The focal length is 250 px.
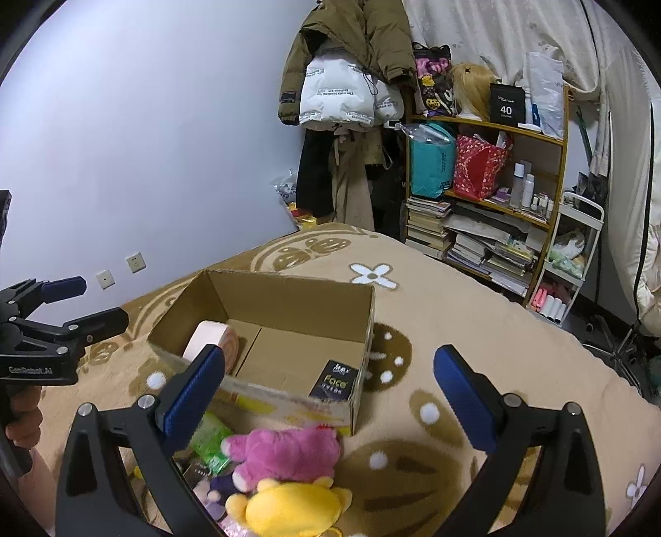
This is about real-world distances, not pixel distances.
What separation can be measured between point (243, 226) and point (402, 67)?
109.1 centimetres

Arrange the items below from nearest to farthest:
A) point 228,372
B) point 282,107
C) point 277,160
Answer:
point 228,372 → point 282,107 → point 277,160

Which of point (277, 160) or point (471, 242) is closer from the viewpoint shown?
point (471, 242)

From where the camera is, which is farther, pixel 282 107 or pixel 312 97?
pixel 282 107

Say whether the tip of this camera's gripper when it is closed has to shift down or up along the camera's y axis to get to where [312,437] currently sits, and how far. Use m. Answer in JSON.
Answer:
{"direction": "down", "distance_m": 0.123}

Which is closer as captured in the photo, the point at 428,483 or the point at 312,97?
the point at 428,483

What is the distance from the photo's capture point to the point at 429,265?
51.3cm

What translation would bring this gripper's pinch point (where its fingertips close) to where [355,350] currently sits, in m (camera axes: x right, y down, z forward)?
(0.034, 0.069, 0.212)

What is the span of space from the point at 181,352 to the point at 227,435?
0.133m

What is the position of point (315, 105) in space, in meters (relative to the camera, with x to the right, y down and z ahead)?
(-0.050, -0.615, 0.782)

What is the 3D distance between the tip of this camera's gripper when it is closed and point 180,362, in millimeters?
189

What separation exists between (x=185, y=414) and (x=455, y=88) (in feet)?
4.002

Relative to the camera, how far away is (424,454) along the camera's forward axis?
216mm

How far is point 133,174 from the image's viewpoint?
0.851 metres

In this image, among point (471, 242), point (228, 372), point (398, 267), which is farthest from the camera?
point (471, 242)

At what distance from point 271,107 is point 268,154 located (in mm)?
266

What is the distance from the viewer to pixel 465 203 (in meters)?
0.965

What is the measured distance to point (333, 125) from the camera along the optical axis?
0.907 metres

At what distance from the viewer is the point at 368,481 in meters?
0.201

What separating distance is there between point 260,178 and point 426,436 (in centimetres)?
132.6

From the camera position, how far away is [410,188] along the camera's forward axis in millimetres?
1080

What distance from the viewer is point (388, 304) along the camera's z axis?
417mm

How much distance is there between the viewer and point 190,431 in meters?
0.066

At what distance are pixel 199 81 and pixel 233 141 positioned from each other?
1.244ft

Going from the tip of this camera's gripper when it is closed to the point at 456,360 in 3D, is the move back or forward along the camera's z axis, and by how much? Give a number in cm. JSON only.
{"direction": "back", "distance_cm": 4.1}

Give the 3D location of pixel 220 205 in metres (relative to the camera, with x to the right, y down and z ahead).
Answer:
(-0.560, -0.351, 1.193)

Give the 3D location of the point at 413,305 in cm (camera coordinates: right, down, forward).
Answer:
(14.2, 5.4, 41.2)
